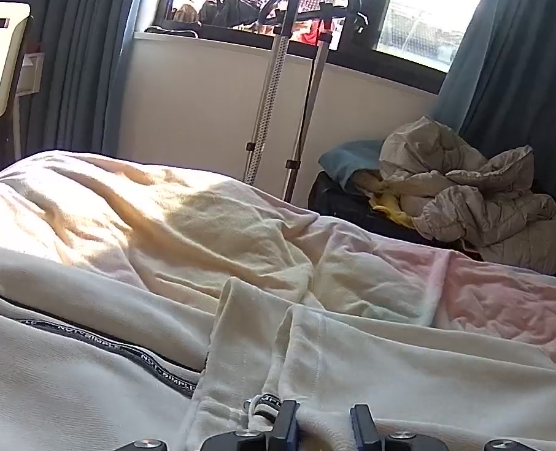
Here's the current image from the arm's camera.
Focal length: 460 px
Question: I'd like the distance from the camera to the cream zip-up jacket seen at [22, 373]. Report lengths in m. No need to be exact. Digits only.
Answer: 0.18

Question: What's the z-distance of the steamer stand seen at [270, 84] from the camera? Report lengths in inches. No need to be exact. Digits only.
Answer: 52

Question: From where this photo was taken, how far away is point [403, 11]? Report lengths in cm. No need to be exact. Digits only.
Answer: 169

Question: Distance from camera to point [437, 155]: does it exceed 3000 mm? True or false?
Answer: false

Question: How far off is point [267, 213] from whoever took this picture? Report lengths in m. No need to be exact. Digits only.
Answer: 0.51

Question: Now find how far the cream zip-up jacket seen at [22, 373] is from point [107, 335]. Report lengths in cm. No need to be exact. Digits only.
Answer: 8

